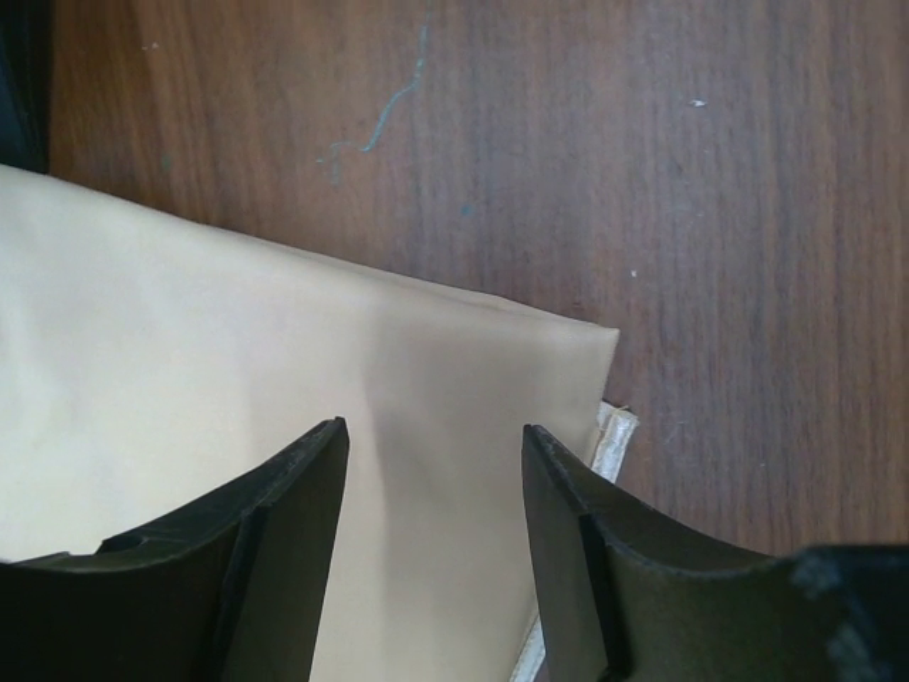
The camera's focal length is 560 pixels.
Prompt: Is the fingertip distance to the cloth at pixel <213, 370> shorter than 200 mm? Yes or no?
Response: Yes

